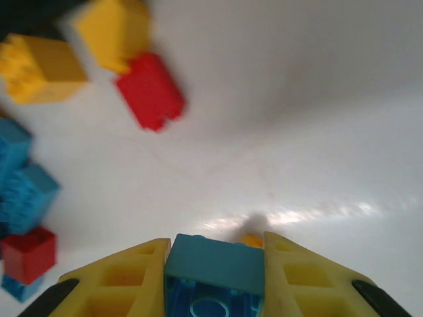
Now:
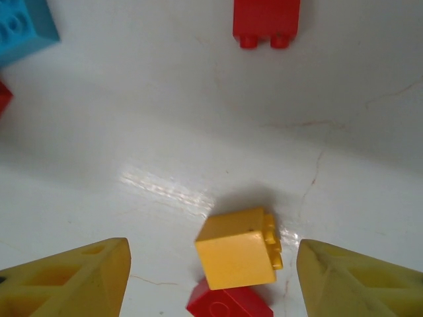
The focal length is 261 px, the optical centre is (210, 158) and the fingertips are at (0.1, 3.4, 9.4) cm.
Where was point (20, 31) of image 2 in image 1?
[34, 198]
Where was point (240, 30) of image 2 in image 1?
[146, 122]
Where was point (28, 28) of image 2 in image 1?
[37, 193]
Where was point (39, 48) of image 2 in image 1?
[52, 200]
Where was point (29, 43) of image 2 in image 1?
[43, 201]
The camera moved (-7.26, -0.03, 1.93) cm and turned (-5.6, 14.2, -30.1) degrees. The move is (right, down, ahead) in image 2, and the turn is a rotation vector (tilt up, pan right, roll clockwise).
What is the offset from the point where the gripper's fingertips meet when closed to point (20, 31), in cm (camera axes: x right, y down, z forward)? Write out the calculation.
Match in image 1: (34, 198)
Lens distortion: small
Without the rotation = (34, 198) rotated by (5.6, -14.2, 30.1) degrees = (-69, 43)
Parallax in x = -69 − 20 = -89 px
Pixels from centre = -69 − 210 = -279 px
Depth = (focal length × move right − pixels from centre × move ahead) ÷ parallax = (261 × (-7.26) − (-279) × 1.93) ÷ (-89) = (-1894.86 − (-538.47)) ÷ (-89) = -1356.39 ÷ (-89) = 15.2 cm
Right of the camera ≈ -11.2 cm
Down from the camera ≈ -7.5 cm
Offset = (right, down, depth) − fingertips = (-11.2, -7.5, 15.2) − (0.1, 3.4, 9.4) = (-11.3, -10.9, 5.8) cm
Between the fingers? no
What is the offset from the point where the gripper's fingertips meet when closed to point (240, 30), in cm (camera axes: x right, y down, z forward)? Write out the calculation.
Match in image 1: (146, 122)
Lens distortion: small
Without the rotation = (146, 122) rotated by (5.6, -14.2, 30.1) degrees = (110, 44)
Parallax in x = 110 − 240 = -130 px
Pixels from centre = 110 − 210 = -100 px
Depth = (focal length × move right − pixels from centre × move ahead) ÷ parallax = (261 × (-7.26) − (-100) × 1.93) ÷ (-130) = (-1894.86 − (-193)) ÷ (-130) = -1701.86 ÷ (-130) = 13.1 cm
Right of the camera = (x − centre x) × depth ÷ focal length = (240 − 210) × 13.1 ÷ 261 = 1.5 cm
Down from the camera = (y − centre y) × depth ÷ focal length = (30 − 158) × 13.1 ÷ 261 = -6.4 cm
Offset = (right, down, depth) − fingertips = (1.5, -6.4, 13.1) − (0.1, 3.4, 9.4) = (1.4, -9.8, 3.7) cm
Between the fingers? no
